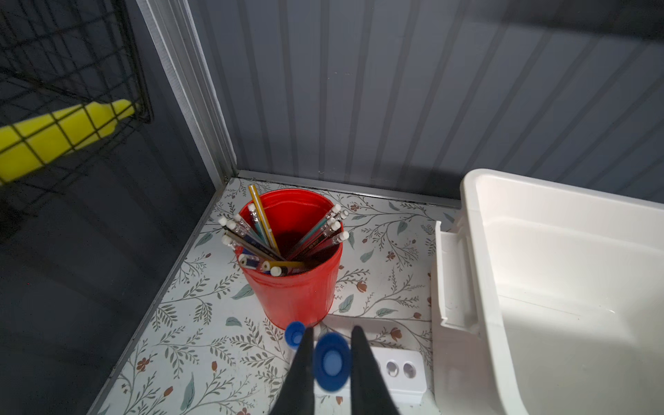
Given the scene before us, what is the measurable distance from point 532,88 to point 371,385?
440 mm

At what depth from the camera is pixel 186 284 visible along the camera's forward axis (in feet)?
1.122

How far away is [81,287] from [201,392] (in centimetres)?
17.6

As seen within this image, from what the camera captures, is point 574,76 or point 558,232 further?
point 574,76

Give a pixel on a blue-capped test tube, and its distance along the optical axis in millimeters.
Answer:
(332,360), 74 millimeters

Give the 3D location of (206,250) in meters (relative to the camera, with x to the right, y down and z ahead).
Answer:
(-0.205, 0.066, 0.377)

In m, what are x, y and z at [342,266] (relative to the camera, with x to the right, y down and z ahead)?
(0.016, 0.089, 0.372)

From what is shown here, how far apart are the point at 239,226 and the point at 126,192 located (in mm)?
211

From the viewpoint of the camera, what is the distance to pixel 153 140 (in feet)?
1.112

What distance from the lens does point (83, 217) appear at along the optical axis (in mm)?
259

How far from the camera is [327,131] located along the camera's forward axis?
1.412 feet

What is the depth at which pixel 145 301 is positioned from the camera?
1.152 feet

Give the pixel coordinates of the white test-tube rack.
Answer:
(380,353)

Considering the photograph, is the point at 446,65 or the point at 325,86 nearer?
the point at 446,65

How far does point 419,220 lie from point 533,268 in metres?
0.173

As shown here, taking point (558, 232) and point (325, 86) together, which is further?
point (325, 86)

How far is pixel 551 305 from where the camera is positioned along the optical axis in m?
0.347

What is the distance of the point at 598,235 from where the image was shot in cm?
27.8

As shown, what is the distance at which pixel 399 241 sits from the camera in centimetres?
40.7
